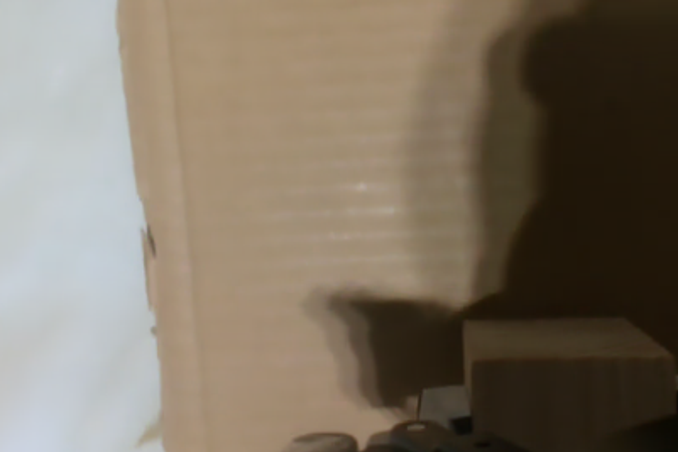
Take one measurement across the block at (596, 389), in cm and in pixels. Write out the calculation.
Actual span ≈ 4.2 cm
Edges: (471, 391), (676, 388)
Span in pixels = sqrt((676 - 471)^2 + (391 - 388)^2) = 205 px
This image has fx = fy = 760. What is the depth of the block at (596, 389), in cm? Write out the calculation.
Depth = focal length * actual span / span in pixels = 760 * 4.2 / 205 = 15.6 cm
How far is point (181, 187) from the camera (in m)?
0.244
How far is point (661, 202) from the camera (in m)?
0.245
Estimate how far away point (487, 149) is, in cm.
24.3
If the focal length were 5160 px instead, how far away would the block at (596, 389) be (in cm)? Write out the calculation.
Depth = focal length * actual span / span in pixels = 5160 * 4.2 / 205 = 105.7 cm
